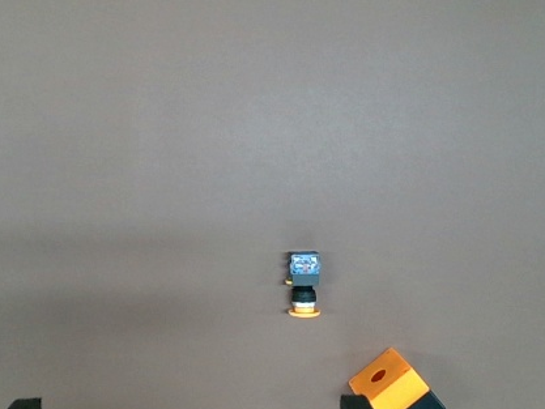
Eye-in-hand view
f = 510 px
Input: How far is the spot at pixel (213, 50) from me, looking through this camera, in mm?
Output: Roughly 603 mm from the viewpoint.
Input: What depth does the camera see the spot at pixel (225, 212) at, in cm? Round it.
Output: It's roughly 61 cm from the lens.
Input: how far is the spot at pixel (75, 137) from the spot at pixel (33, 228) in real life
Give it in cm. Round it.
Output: It's about 12 cm.
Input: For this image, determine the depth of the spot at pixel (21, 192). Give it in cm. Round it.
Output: Roughly 59 cm from the viewpoint.
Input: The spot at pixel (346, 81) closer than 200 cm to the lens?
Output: yes
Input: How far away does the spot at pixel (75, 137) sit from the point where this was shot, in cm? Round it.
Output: About 59 cm from the camera.
